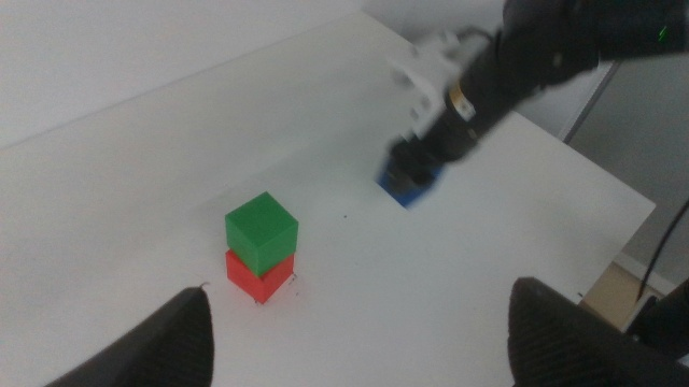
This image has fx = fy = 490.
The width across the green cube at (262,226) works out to 6.3 centimeters.
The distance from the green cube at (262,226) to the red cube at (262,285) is 7.0 centimeters.
